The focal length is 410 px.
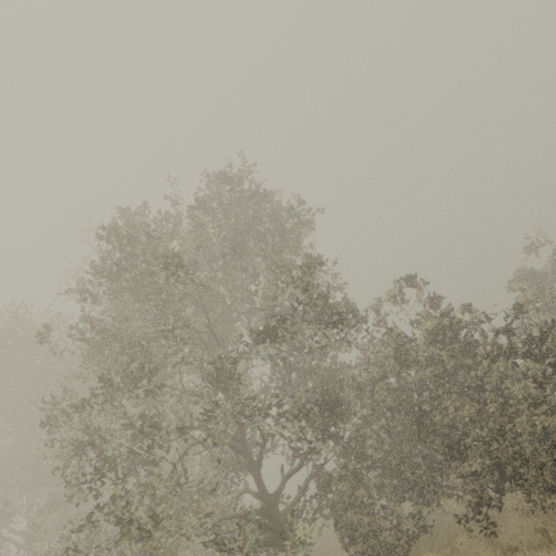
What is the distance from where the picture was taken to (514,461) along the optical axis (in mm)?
9469

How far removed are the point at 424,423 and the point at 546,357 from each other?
10.9 feet

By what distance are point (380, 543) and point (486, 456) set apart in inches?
151

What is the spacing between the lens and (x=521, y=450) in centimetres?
963

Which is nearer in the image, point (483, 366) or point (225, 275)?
point (483, 366)

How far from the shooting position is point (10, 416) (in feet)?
61.9

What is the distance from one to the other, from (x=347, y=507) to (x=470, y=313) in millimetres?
6426

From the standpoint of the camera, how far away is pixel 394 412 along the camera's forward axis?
13618 millimetres

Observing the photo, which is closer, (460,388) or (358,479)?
(460,388)

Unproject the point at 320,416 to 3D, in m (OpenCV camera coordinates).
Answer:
(1.02, 3.55, 10.76)

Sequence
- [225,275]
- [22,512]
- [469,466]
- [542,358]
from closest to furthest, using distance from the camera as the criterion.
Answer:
[542,358]
[469,466]
[225,275]
[22,512]

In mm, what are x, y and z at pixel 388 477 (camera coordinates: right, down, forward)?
(3047, 5626, 12089)

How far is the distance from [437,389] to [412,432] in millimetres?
3269

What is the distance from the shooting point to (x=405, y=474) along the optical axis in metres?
13.0

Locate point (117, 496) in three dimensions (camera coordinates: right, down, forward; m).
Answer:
(-3.28, 4.42, 8.18)

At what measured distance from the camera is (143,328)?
11.1 m

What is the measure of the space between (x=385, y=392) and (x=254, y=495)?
15.2 feet

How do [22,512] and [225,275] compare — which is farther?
[22,512]

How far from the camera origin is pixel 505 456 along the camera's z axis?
917cm

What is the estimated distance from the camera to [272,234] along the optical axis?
12.8 meters

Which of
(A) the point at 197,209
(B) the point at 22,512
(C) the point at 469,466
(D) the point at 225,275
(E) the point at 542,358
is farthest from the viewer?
(B) the point at 22,512

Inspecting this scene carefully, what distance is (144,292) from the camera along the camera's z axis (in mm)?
9296

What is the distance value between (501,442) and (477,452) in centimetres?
58
